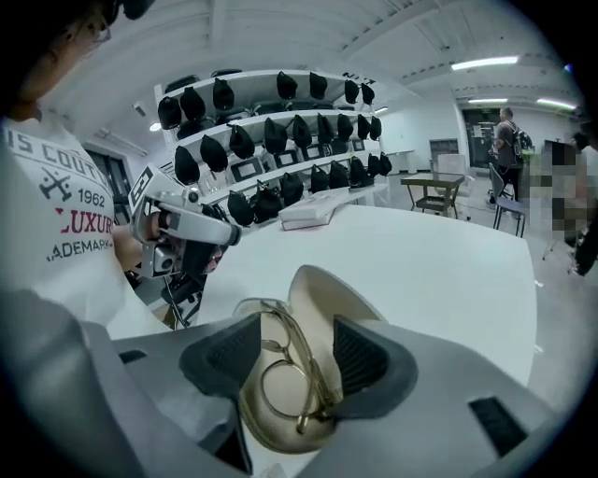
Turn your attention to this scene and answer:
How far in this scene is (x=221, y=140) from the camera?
822mm

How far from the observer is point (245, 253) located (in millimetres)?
449

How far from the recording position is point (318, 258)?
0.992ft

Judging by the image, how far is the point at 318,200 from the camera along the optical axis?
0.480 m

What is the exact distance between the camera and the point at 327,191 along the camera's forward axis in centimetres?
58.5

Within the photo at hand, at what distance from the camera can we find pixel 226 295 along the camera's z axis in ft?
0.898

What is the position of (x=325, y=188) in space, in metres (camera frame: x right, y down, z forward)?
(0.206, -0.437, 1.071)

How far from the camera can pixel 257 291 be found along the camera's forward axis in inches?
10.25

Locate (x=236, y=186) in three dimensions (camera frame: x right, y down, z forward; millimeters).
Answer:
(-423, -383, 867)

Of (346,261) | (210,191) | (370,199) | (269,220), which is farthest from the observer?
(370,199)

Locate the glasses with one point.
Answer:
(284, 392)

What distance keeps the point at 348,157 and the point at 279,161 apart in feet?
2.103

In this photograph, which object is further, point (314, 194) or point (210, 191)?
point (210, 191)

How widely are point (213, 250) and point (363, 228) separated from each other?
1.126 ft

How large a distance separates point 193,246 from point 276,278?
0.538 ft

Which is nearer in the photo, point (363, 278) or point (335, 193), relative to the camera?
point (363, 278)

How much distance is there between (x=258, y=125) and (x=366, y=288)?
119.4cm

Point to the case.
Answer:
(323, 298)

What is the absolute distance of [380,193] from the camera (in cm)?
163.3
